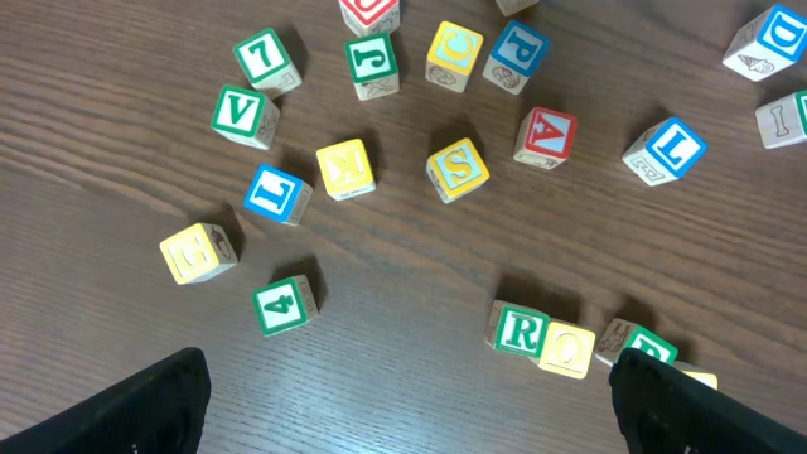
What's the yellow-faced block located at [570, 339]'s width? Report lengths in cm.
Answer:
2.9 centimeters or so.
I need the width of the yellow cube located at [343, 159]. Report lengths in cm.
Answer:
Around 3.0 centimeters, I'd say.
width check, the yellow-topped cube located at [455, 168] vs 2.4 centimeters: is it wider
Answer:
yes
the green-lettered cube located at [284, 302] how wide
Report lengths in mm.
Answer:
roughly 37 millimeters
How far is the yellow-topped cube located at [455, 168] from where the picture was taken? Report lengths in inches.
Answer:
Maybe 10.2 inches.
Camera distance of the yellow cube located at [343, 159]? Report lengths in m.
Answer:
Estimated at 0.260 meters.
